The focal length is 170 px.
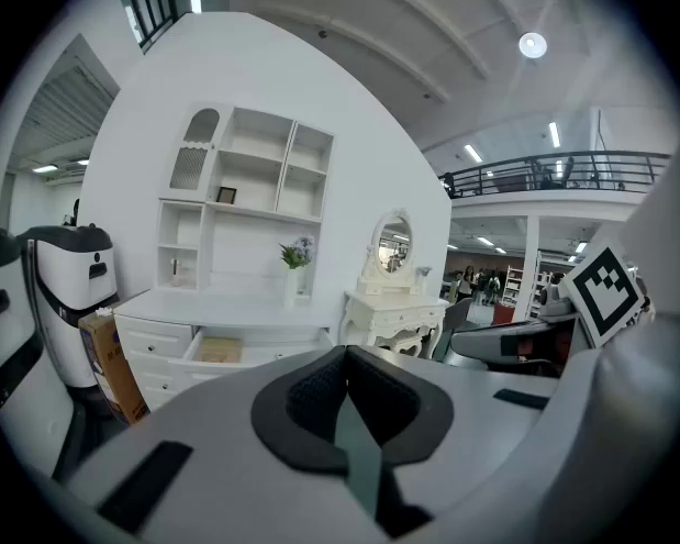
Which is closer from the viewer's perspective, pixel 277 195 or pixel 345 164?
pixel 277 195

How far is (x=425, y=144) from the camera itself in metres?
3.901

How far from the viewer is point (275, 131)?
90.5 cm

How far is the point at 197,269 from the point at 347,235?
1105 millimetres

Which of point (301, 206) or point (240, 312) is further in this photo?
point (301, 206)

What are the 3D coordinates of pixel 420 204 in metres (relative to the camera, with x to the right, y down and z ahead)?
(0.927, -0.776, 1.726)

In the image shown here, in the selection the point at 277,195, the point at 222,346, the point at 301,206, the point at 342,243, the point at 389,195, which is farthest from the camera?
the point at 389,195

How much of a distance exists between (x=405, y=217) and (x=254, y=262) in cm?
146.3

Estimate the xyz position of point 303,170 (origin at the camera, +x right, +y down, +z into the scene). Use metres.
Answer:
(-0.232, -0.644, 0.945)

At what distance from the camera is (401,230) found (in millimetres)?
1681

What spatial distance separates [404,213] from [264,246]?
1351 mm

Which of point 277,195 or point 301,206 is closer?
point 277,195

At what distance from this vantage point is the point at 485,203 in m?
3.043

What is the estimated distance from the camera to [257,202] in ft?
3.376

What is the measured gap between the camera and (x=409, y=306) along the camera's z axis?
1249 mm

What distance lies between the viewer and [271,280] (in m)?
1.162

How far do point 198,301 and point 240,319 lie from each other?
0.967ft

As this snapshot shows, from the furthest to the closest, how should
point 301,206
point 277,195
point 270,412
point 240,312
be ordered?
1. point 301,206
2. point 277,195
3. point 240,312
4. point 270,412

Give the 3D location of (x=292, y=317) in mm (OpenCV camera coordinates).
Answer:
(-224, 215, 758)

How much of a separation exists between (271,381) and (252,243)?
1.185 m

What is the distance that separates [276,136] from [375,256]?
1282 mm

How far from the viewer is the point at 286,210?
113.0 cm

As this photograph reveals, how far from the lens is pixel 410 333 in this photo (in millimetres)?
1463
